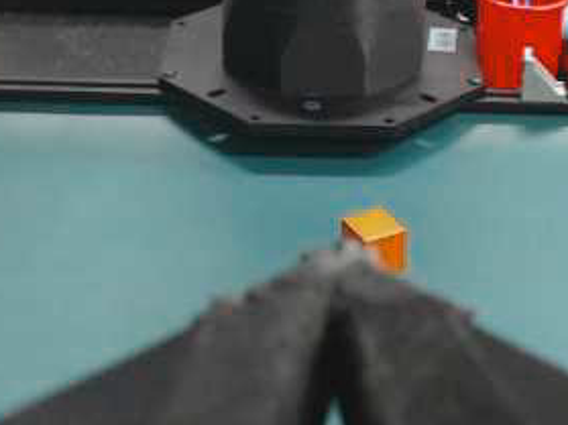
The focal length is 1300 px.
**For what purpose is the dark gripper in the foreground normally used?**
It is normally used to grasp and hold objects so that they can be moved.

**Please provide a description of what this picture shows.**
The picture shows a blurred dark gripper in front of a small orange block on a teal surface, with a dark angular base and a red container in the background.

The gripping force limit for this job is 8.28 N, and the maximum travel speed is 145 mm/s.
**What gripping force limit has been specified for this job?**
8.28 N

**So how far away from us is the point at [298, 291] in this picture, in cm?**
around 10.5 cm

